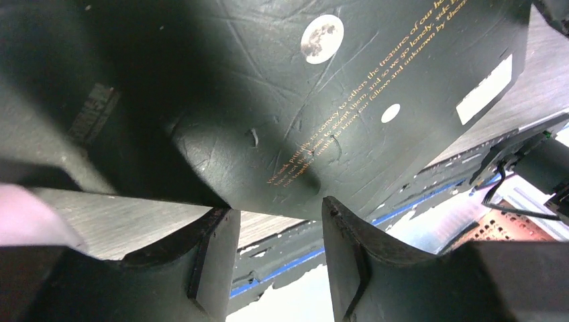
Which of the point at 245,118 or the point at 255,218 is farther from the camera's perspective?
the point at 255,218

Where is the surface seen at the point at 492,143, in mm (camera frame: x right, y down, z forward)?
(241, -22, 331)

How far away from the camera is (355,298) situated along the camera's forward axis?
0.075 metres

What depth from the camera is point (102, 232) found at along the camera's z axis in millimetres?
117

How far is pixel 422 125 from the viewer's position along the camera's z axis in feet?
0.524

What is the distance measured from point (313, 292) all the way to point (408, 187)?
176mm

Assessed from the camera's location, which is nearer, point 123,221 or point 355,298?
point 355,298

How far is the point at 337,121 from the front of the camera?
113 mm

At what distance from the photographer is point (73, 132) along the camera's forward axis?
0.216ft

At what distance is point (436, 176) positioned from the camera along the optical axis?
11.87 inches

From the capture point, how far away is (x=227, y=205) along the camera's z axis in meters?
0.123

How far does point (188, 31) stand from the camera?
0.203 ft

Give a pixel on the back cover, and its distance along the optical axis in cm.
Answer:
[302, 100], 9.4 cm

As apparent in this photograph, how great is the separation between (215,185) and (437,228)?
0.530m

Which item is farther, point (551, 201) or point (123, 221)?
point (551, 201)

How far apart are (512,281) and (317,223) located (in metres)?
0.195

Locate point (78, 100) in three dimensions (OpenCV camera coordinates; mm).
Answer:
(-44, -13, 62)

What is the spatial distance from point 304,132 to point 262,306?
24.0 centimetres
